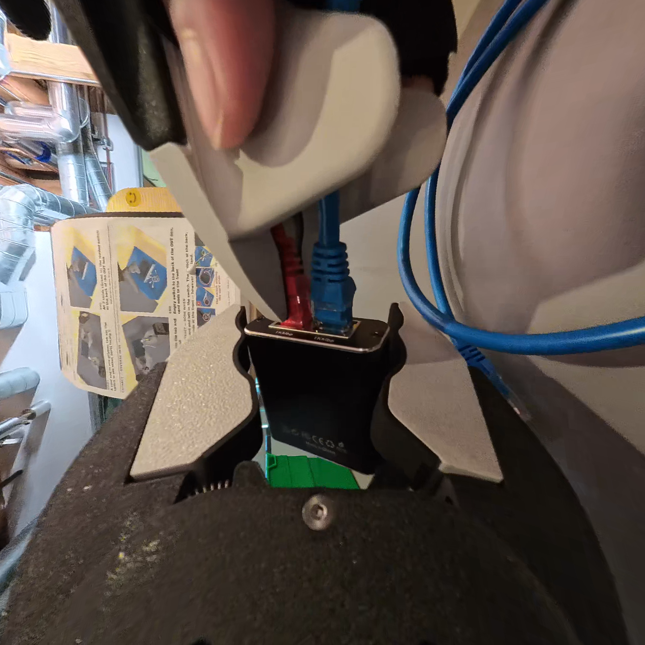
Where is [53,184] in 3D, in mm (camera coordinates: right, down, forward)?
(-3215, -1653, 3236)

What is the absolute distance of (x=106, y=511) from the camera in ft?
0.171

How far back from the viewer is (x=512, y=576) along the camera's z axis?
0.042 m

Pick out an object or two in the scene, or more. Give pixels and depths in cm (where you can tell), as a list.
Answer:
- red cord (296, 307)
- black switch (314, 391): 9.3 cm
- blue cord (331, 293)

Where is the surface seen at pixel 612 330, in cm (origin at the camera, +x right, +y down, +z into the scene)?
(7.4, 0.2, 6.8)

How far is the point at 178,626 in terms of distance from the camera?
0.037 meters

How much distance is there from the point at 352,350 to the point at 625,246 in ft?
0.294

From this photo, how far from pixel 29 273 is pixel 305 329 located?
10.838ft

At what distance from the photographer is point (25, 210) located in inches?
82.21

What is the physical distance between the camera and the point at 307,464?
13.26 inches

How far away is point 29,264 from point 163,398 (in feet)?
10.793

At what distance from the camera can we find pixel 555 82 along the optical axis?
0.337ft

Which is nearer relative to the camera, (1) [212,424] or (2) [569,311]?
(1) [212,424]

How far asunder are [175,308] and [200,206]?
1.255 ft

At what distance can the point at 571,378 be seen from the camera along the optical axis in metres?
0.097

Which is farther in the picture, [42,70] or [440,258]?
[42,70]

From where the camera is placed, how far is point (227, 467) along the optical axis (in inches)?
2.65
